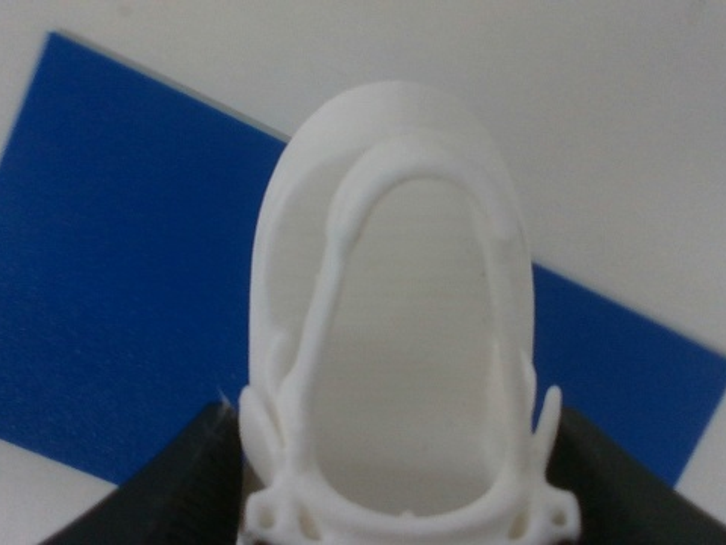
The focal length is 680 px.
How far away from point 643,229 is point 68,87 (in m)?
0.158

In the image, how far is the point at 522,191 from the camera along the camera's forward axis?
0.632 ft

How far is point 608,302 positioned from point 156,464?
0.481ft

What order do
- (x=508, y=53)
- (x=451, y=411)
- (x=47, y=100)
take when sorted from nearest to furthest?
(x=451, y=411)
(x=47, y=100)
(x=508, y=53)

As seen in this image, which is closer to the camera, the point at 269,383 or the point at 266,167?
the point at 269,383

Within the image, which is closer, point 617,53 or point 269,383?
point 269,383

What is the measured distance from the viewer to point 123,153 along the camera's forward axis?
16.4 cm

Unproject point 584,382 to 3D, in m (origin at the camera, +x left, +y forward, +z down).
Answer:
(-0.064, 0.201, 0.032)

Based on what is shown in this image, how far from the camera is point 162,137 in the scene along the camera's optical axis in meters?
0.164

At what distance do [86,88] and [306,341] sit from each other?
8.4 centimetres

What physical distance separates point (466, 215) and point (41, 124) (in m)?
0.102

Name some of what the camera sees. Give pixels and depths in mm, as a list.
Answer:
- mat [91,288]: 170 mm
- shoe [395,324]: 129 mm

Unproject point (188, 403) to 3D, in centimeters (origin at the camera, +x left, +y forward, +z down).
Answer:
(4.6, 17.8, 3.4)

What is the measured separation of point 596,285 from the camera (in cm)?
19.8

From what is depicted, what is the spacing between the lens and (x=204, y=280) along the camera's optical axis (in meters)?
0.173

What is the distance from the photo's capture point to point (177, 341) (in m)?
0.175

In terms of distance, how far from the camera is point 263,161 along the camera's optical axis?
169mm

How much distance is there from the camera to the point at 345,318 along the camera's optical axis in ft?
0.429
